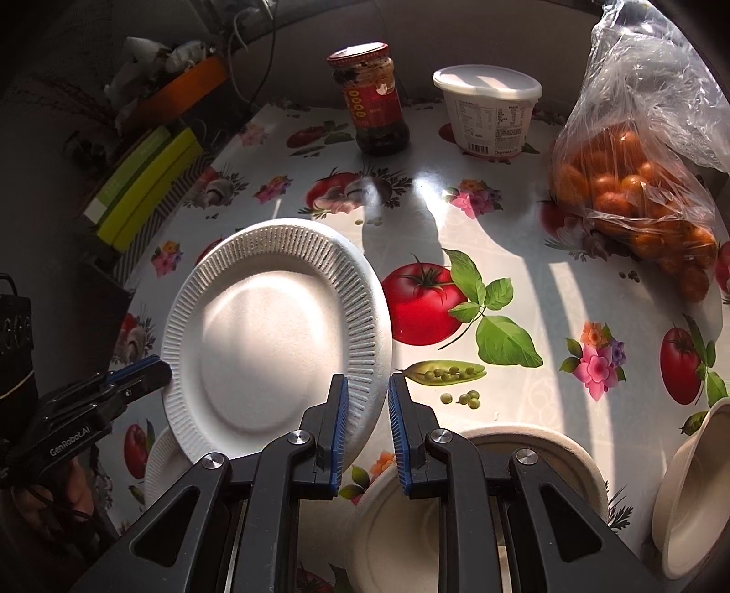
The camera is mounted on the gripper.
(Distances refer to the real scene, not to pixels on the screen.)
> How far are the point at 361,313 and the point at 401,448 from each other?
Approximately 2.9in.
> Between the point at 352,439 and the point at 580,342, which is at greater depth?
The point at 580,342.
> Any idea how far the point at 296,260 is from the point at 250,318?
Approximately 1.9in.
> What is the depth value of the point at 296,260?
Approximately 6.7in.
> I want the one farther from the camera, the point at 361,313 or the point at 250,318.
The point at 250,318.
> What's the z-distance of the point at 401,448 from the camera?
Approximately 3.1in.
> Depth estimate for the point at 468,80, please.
Approximately 7.7in.
